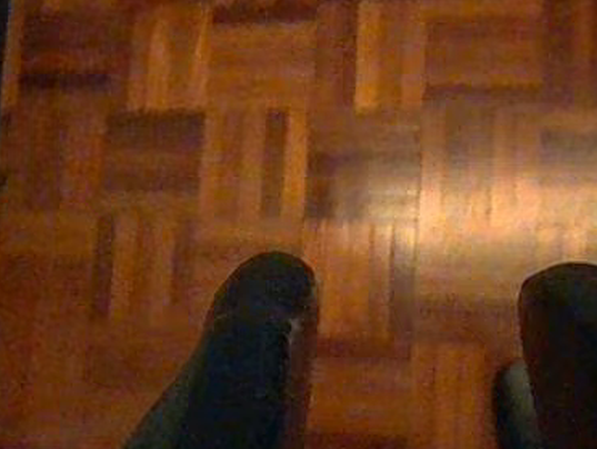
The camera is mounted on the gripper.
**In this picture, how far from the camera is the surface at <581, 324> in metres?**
roughly 0.078 m

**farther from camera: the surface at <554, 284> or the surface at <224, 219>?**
the surface at <224, 219>

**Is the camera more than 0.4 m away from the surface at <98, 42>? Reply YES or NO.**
YES

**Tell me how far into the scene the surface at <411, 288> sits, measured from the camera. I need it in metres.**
roughly 0.675 m

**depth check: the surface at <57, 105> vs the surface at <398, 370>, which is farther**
the surface at <57, 105>

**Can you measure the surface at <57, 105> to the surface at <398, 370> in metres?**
roughly 0.514 m

